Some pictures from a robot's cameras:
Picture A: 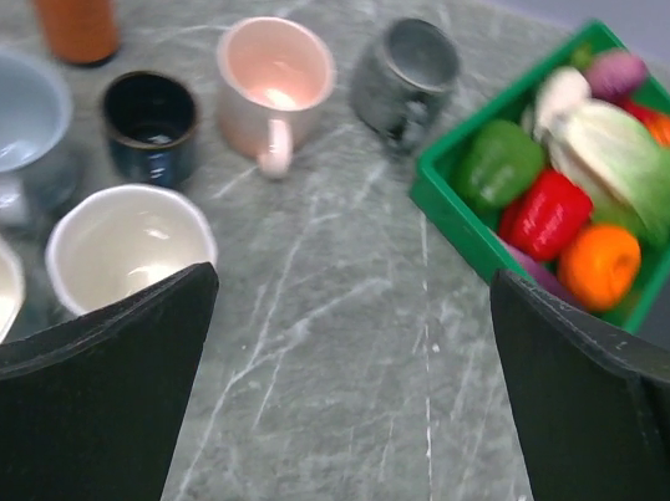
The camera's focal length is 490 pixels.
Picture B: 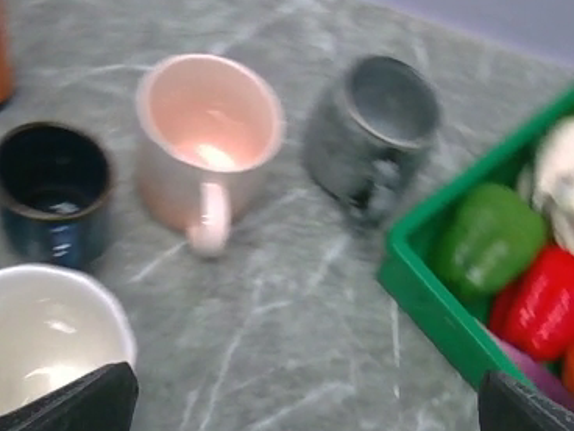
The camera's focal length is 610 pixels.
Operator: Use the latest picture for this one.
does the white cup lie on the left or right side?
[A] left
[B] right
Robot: [A] left
